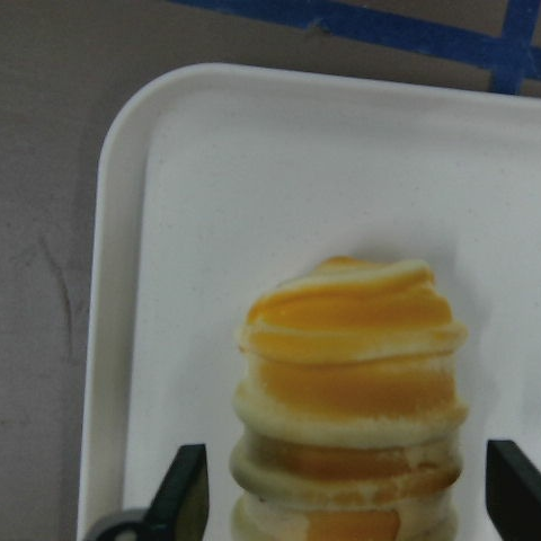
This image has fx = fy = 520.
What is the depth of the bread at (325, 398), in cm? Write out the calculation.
True span ≈ 6.4 cm
Opposite edges: (233, 398), (461, 398)
Span in the image = 461 − 233 = 228 px
Depth = focal length × true span / span in the image = 520 × 6.4 / 228 = 14.6 cm
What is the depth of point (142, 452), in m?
0.17
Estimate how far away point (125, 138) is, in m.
0.16
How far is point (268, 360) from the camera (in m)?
0.14
